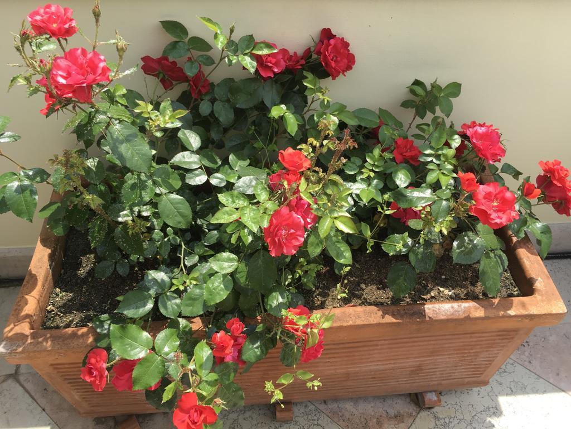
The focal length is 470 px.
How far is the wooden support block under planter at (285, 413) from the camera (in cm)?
142.9
